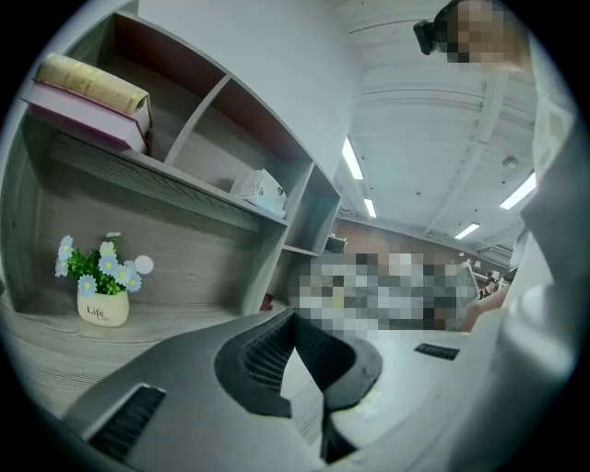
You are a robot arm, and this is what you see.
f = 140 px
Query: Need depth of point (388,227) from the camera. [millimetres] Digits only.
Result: 4674
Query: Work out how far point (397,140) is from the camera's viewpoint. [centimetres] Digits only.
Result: 164.0
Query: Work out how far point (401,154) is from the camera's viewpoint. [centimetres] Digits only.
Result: 186.1
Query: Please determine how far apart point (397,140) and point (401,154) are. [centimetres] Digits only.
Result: 32.8
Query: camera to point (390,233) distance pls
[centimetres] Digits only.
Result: 456.2
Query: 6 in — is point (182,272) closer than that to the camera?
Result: nope
